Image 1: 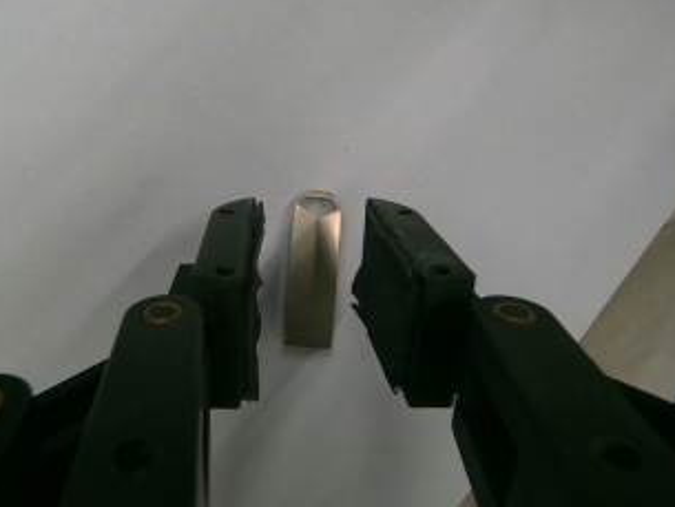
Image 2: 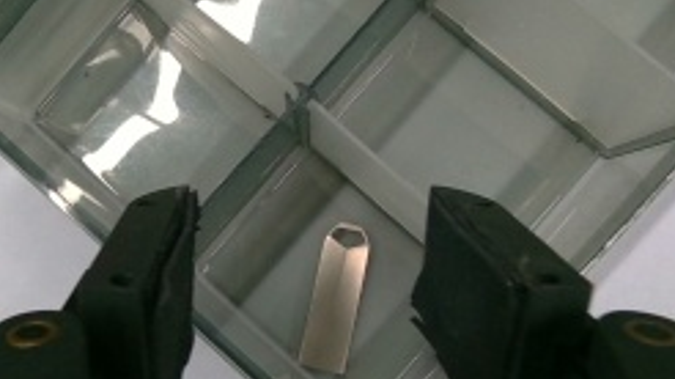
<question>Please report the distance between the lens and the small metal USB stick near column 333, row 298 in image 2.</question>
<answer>15.6 centimetres</answer>
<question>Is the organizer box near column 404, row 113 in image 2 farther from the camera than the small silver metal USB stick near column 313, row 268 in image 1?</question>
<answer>yes</answer>
